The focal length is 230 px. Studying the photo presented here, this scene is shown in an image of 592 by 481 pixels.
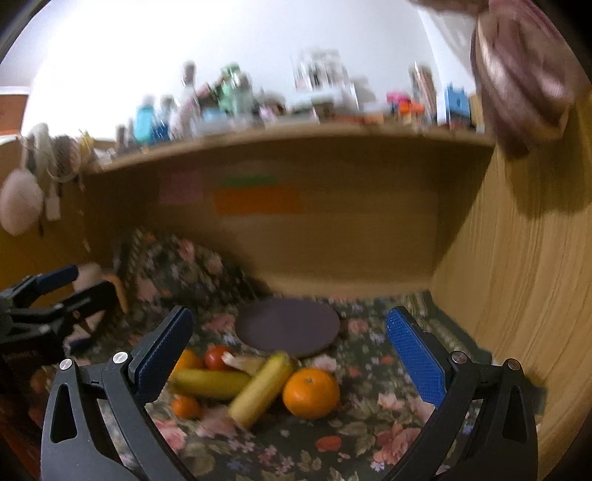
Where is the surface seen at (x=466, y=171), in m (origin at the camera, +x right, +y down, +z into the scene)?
(0.306, -0.127, 0.296)

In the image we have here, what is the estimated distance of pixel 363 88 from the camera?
1.346 ft

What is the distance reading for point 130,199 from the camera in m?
0.515

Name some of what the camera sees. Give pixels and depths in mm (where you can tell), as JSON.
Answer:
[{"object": "red tomato", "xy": [217, 356]}, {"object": "dark round plate", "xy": [288, 326], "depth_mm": 418}, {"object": "small mandarin", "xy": [186, 406], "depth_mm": 198}]

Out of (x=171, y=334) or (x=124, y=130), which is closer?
(x=171, y=334)

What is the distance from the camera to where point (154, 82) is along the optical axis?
46.7 cm

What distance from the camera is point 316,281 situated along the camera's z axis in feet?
1.729

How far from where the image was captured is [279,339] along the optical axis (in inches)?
14.72

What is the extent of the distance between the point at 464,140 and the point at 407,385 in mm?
340

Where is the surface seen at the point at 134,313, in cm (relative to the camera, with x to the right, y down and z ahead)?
(-35.0, 15.3, 41.1)

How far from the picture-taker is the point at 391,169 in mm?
436

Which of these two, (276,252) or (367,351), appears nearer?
(367,351)

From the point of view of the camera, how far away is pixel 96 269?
34.3cm

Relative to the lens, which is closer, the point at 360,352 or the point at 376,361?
the point at 376,361

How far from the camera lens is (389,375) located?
0.270m

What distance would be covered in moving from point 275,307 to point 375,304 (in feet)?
0.726

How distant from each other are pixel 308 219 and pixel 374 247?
0.522 ft

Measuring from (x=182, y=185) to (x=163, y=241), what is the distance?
17.2 centimetres
